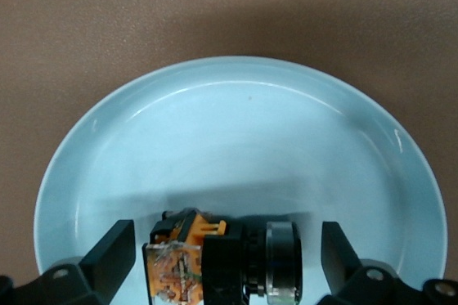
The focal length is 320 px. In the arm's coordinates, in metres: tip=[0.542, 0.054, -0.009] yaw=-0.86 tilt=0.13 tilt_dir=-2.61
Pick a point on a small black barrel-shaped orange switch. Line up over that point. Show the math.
Small black barrel-shaped orange switch: at (221, 262)
Where the gripper would land: (228, 238)
Offset right in the picture ≈ 0.001 m
Offset up in the picture ≈ 0.010 m (measured parallel to the ground, though from here the point appears below the landing spot)
Picture right, in the arm's axes = (cos(yaw), sin(yaw)) = (cos(-0.86), sin(-0.86)) = (0.652, -0.758)
Picture up, in the arm's axes = (-sin(yaw), cos(yaw)) = (0.758, 0.652)
Move = offset right × picture right + offset up × picture up = 0.001 × (0.652, -0.758) + 0.010 × (0.758, 0.652) = (0.008, 0.006) m
Target = tip + move = (0.542, 0.054) + (0.008, 0.006) = (0.550, 0.060) m
Distance to move = √(0.008² + 0.006²) = 0.010 m
Lined up before the move (within 0.02 m)? 0.010 < 0.02, so yes
